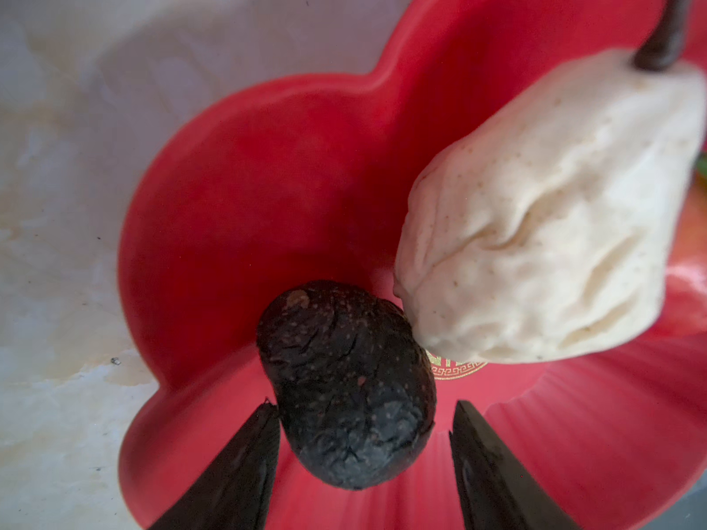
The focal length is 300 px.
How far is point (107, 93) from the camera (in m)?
0.09
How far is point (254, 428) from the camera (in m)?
0.08
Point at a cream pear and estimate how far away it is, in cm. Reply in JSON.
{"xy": [544, 206], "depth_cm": 6.0}
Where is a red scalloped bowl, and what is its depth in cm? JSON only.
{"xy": [217, 193], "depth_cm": 6.7}
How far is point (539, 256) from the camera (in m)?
0.06
